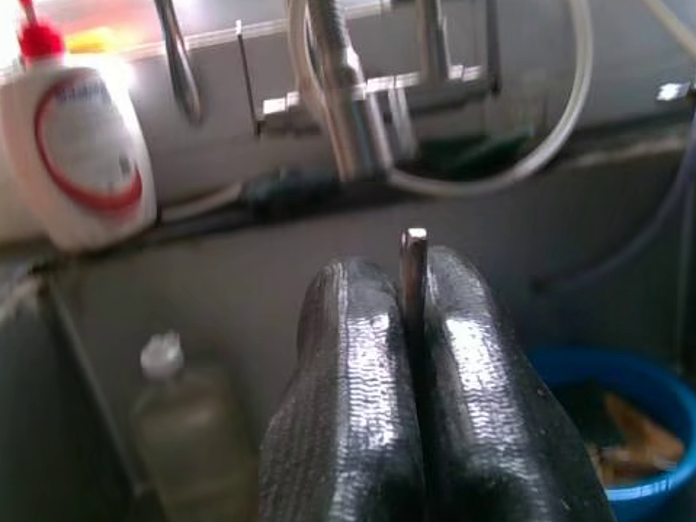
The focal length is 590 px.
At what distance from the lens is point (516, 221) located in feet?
1.51

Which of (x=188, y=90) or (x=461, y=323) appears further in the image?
(x=188, y=90)

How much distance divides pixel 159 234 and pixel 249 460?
0.20 meters

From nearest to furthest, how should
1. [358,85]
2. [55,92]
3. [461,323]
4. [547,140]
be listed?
[461,323]
[358,85]
[55,92]
[547,140]

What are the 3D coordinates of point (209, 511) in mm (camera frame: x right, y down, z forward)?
(-108, 196, 454)

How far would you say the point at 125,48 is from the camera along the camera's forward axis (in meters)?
0.46

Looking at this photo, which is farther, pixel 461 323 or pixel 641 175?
pixel 641 175

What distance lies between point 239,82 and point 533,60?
0.767 ft

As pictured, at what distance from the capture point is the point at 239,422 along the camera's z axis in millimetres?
466

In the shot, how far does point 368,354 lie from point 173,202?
44.4cm

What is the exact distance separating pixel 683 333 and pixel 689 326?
0.01 metres

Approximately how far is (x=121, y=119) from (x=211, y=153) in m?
0.08

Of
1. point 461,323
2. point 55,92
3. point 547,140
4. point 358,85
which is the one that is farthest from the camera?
point 547,140

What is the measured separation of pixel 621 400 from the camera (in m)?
0.47

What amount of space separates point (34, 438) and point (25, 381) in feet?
0.12

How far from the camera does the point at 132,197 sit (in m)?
0.43

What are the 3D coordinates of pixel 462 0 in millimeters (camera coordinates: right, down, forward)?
(85, -193, 420)

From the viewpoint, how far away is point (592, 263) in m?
0.48

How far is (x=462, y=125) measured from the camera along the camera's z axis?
1.515ft

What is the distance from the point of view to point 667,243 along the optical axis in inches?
18.86

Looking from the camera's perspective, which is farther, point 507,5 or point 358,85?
point 507,5

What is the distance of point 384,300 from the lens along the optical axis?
0.249 feet

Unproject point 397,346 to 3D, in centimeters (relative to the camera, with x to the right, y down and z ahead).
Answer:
(0.6, 1.0, 6.9)
